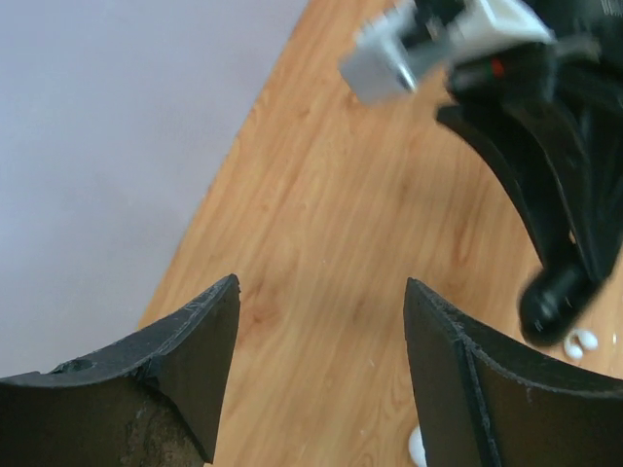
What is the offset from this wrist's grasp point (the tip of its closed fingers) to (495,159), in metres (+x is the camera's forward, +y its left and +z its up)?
(0.072, -0.095, 0.059)

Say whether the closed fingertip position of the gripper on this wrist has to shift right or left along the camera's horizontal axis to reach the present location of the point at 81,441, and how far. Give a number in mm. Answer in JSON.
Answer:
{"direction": "left", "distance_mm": 34}

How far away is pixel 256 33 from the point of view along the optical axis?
59.5 centimetres

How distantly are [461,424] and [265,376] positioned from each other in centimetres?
39.3

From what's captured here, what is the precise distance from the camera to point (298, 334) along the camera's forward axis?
459 millimetres

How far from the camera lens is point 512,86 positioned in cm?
17.6

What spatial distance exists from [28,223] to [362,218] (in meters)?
0.335

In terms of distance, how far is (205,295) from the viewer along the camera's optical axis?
122 mm

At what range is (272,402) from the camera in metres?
0.437

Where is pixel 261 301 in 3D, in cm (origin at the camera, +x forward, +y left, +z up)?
(48.9, 5.7, -7.9)

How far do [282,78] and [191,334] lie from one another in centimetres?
59.2

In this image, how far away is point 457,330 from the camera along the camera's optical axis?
0.095 meters

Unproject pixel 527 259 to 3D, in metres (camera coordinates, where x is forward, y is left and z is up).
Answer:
(0.413, -0.216, -0.026)

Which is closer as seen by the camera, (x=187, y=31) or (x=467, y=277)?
(x=467, y=277)

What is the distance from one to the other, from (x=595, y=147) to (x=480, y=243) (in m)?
0.255

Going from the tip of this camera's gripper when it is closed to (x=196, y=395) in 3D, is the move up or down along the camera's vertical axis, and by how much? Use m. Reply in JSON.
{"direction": "down", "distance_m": 0.018}

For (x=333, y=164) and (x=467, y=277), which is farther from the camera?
(x=333, y=164)

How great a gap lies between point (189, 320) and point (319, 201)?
0.424 meters

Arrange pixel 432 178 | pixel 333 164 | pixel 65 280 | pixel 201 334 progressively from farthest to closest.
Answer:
1. pixel 333 164
2. pixel 432 178
3. pixel 65 280
4. pixel 201 334

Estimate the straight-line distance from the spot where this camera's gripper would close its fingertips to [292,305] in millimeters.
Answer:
333

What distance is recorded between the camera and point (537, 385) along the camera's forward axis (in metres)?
0.060

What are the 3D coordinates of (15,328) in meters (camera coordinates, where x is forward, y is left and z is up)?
(0.405, 0.282, -0.091)

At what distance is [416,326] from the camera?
124mm

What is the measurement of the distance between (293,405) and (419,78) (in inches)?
14.17

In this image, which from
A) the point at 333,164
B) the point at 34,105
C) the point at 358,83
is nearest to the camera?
the point at 358,83

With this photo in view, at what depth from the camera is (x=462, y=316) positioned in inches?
4.15

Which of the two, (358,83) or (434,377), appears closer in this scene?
(434,377)
